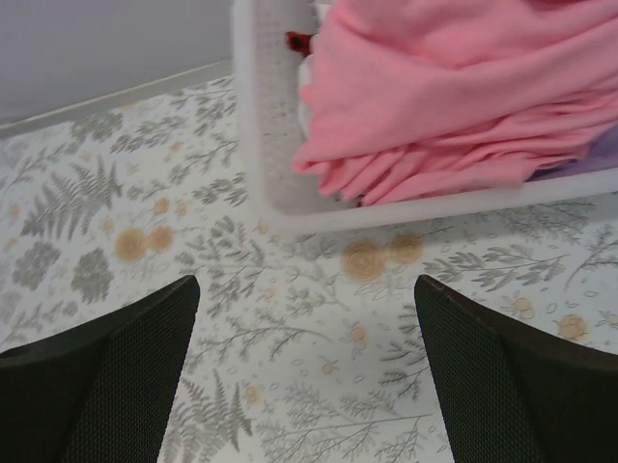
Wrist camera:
Prompt: Left or right of the claw is the pink cloth seen at column 436, row 96?
Response: Right

Prompt: How far away along the pointing direction is the pink cloth seen at column 436, row 96 from the gripper fingertips?
Response: Approximately 128 mm

